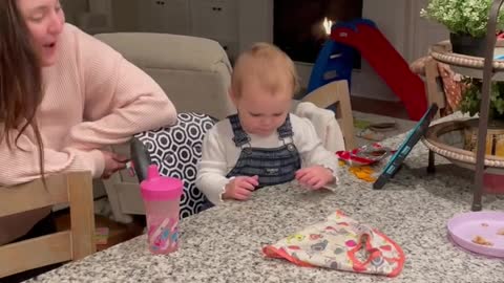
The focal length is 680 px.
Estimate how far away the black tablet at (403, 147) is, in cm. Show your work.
Edges: (437, 105), (376, 189)
Physical span ≈ 22.0 cm
Apparent span = √((437 - 376)² + (189 - 105)²) = 104 px
Distance = focal length × physical span / apparent span = 680 × 22.0 / 104 = 143.8 cm
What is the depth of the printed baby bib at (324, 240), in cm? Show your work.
Edges: (263, 247), (404, 264)
Physical span ≈ 23.2 cm
Apparent span = √((404 - 263)² + (264 - 247)²) = 142 px
Distance = focal length × physical span / apparent span = 680 × 23.2 / 142 = 111.1 cm
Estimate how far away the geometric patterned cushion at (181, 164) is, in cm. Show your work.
Edges: (181, 113), (181, 217)
Physical span ≈ 24.7 cm
Apparent span = 217 - 113 = 104 px
Distance = focal length × physical span / apparent span = 680 × 24.7 / 104 = 161.5 cm
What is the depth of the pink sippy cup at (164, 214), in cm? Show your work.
Edges: (157, 166), (150, 250)
Physical span ≈ 13.9 cm
Apparent span = √((157 - 150)² + (250 - 166)²) = 84 px
Distance = focal length × physical span / apparent span = 680 × 13.9 / 84 = 112.5 cm
